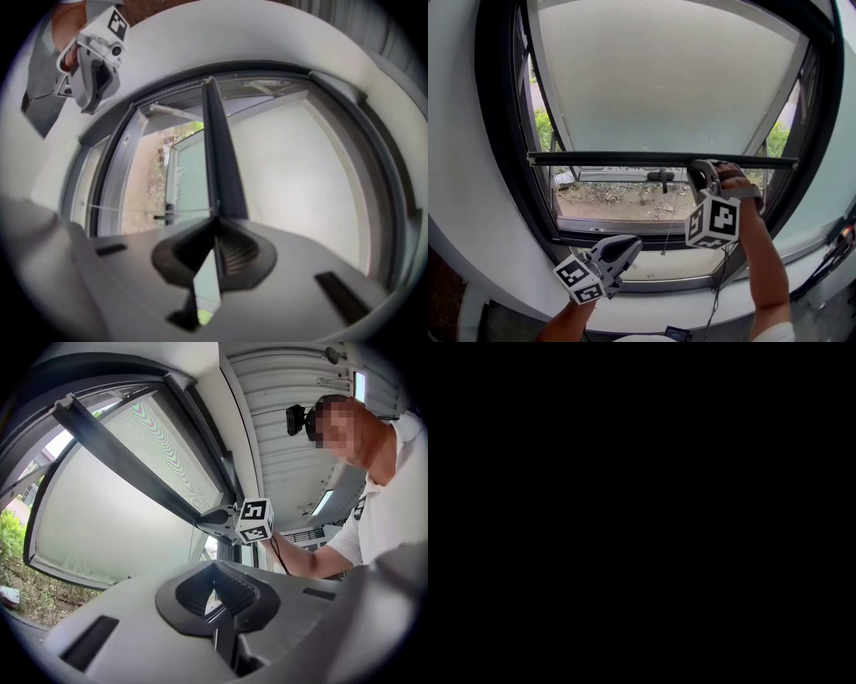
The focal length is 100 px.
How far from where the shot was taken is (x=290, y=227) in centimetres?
22.6

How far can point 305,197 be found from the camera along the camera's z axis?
0.23 metres

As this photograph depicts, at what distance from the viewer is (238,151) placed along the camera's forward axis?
40.6cm

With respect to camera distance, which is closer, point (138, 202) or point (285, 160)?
point (285, 160)

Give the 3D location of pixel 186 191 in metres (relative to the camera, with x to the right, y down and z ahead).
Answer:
(-0.135, 0.109, 0.455)

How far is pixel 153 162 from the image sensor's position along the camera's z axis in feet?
4.96

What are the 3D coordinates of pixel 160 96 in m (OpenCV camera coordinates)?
(-0.210, -0.271, 0.306)

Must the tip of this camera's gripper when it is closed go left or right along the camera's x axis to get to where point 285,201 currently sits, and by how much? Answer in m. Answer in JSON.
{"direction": "right", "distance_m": 0.216}

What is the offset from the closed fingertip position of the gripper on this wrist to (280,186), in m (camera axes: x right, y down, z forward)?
(0.210, 0.004, 0.179)

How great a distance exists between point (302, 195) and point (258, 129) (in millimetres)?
303

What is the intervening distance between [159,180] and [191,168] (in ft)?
4.35

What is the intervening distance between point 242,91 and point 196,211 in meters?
0.53

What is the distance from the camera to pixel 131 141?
12.47 inches

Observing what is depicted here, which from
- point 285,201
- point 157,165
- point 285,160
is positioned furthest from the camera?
point 157,165

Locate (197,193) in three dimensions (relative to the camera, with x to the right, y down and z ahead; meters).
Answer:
(-0.078, 0.109, 0.422)

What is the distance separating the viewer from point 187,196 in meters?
0.44

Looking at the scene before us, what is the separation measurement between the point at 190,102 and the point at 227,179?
1.363 feet

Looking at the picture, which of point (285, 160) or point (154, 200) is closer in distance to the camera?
point (285, 160)

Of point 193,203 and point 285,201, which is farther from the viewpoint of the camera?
point 193,203

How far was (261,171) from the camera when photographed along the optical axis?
1.086ft

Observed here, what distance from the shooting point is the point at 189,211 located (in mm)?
406

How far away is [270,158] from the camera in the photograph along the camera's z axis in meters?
0.33

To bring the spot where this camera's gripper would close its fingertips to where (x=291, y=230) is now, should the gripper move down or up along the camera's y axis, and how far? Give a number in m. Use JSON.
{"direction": "down", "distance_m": 0.127}

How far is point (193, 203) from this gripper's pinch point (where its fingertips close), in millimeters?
335

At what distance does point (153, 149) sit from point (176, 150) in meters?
1.34

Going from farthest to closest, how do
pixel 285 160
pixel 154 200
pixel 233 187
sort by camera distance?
pixel 154 200 > pixel 285 160 > pixel 233 187
